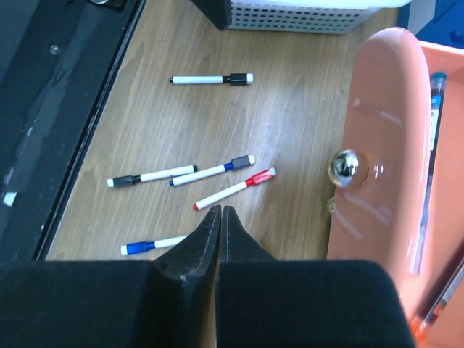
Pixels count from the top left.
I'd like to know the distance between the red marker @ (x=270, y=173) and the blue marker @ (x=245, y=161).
The distance is about 3.5cm.
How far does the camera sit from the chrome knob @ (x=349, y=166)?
That's 15.5cm.
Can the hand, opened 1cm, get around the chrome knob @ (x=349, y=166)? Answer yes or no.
No.
